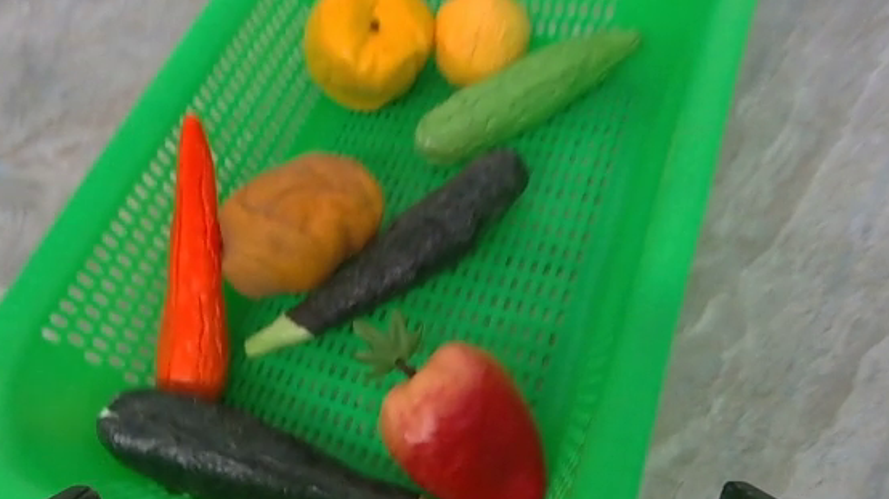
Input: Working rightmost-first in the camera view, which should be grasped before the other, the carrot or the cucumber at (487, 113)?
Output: The cucumber
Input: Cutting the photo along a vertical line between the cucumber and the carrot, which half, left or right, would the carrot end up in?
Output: Left
